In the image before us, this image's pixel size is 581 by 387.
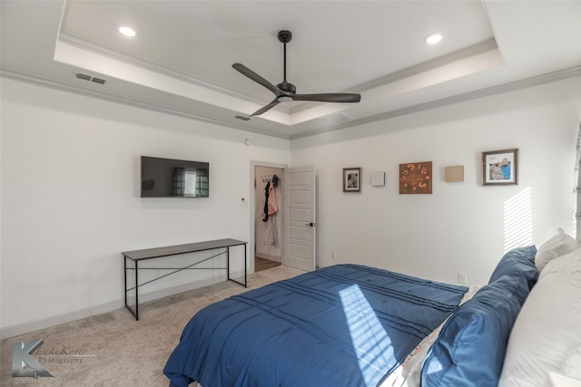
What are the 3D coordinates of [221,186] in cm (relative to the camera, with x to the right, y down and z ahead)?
(-115, -12, 454)

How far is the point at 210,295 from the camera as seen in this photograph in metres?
3.94

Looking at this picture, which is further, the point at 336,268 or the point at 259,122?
the point at 259,122

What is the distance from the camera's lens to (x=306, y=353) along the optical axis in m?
1.35

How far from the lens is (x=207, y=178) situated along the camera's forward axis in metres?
4.24

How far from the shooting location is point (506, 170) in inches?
123

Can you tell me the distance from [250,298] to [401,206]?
9.31 feet

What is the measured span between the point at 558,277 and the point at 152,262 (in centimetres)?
406

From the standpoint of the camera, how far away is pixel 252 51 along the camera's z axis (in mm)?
2891

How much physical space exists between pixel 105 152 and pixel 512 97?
15.9 ft

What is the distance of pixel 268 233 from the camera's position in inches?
245

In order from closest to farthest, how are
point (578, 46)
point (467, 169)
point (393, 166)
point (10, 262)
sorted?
point (578, 46), point (10, 262), point (467, 169), point (393, 166)

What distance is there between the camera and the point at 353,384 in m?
1.13

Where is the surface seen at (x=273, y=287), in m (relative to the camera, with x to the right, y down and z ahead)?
(-0.14, 0.78, 2.26)

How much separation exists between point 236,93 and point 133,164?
1703mm

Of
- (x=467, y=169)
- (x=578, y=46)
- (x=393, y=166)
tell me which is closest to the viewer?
(x=578, y=46)

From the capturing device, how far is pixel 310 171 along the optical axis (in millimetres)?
5031

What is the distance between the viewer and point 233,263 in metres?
4.69

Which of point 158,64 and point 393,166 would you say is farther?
point 393,166

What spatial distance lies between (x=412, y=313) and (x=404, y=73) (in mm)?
2801

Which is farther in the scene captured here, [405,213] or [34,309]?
[405,213]

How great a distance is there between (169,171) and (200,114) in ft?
3.35

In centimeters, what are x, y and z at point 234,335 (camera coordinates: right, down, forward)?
(-32, 81, 157)
